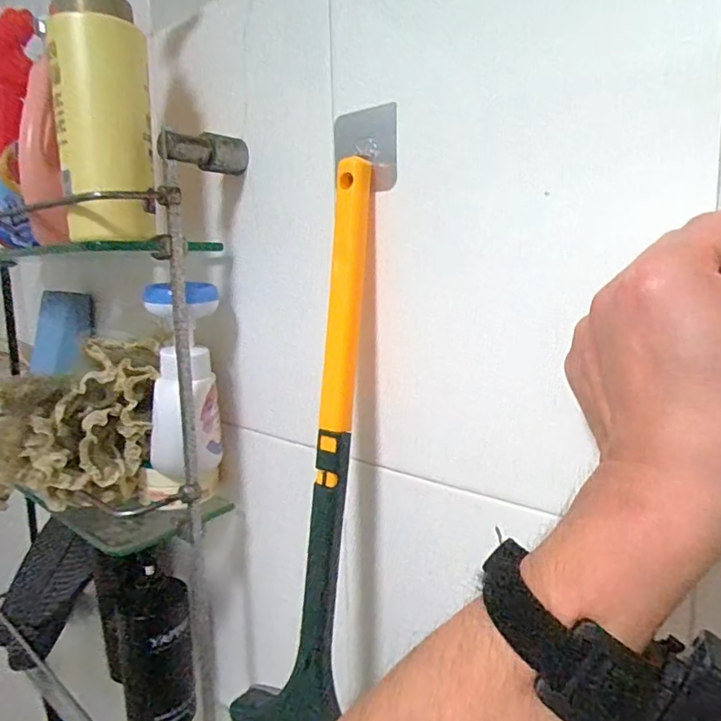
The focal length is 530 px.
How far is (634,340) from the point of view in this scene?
0.217 meters

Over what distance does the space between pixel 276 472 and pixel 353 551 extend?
13.9 cm

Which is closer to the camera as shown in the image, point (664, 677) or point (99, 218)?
point (664, 677)

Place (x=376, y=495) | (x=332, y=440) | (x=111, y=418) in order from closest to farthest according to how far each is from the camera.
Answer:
(x=332, y=440)
(x=376, y=495)
(x=111, y=418)

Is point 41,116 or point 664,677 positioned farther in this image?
point 41,116

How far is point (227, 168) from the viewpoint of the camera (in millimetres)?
448

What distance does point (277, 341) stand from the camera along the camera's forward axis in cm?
53.4

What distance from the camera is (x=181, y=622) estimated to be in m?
0.557

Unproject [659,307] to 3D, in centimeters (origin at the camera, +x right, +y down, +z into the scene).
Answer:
(11.7, -2.1, 21.1)

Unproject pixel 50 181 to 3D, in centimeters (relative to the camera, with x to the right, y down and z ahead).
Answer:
(-29.0, -16.7, 48.4)

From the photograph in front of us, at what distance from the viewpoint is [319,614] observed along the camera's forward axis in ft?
1.260

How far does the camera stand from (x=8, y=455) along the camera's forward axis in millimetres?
515

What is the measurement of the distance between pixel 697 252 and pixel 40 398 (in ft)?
1.749

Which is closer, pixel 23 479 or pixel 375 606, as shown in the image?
pixel 375 606

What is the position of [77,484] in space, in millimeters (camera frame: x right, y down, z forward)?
(-252, 110, 471)

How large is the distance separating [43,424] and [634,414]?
1.533ft

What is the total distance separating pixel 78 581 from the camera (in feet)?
2.175

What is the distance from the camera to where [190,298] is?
45.2cm

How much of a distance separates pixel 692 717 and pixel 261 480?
41.6cm

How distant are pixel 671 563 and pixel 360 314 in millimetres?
248

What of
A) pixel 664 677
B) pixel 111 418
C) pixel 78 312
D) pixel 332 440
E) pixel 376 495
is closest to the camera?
pixel 664 677

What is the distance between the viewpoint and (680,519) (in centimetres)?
19.6

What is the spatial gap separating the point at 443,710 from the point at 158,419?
359mm
